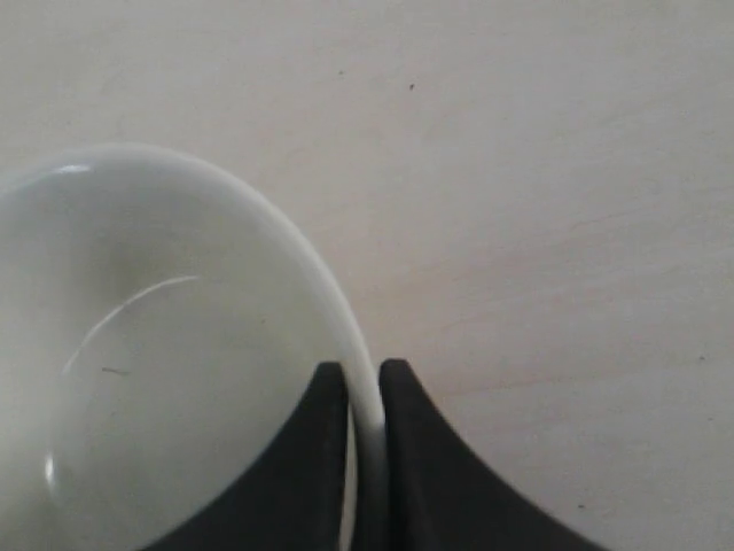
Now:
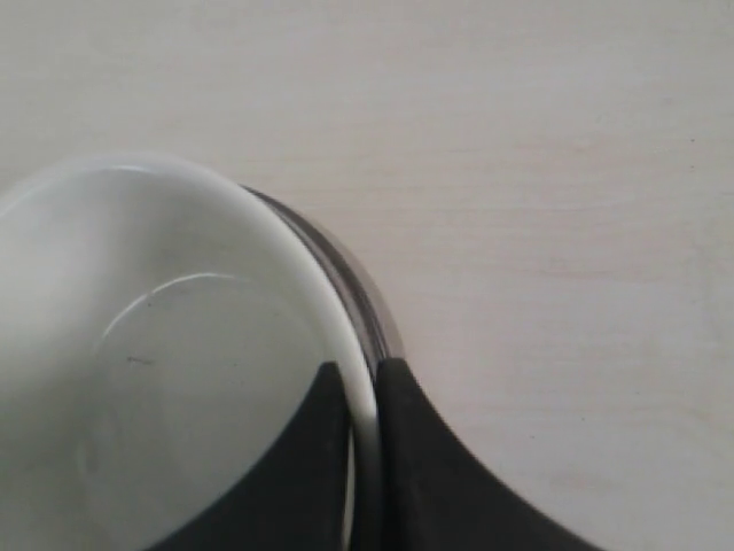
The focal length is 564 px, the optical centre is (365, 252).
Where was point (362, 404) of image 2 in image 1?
moved
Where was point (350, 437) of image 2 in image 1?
on the gripper
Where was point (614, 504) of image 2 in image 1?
out of view
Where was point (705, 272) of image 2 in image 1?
out of view
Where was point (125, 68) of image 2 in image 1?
out of view
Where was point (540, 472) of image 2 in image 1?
out of view
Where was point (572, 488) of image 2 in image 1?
out of view
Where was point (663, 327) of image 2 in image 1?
out of view
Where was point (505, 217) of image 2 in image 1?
out of view
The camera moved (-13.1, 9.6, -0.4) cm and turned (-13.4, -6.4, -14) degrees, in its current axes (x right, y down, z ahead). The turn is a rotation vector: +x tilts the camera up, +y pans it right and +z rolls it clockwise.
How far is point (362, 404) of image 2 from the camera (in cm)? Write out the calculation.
Same point in image 1: it moved, so can't triangulate
Estimated depth ≈ 9.9 cm
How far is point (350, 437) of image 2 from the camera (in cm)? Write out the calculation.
Same point in image 1: it moves with the camera, so can't triangulate
Estimated depth ≈ 9.3 cm
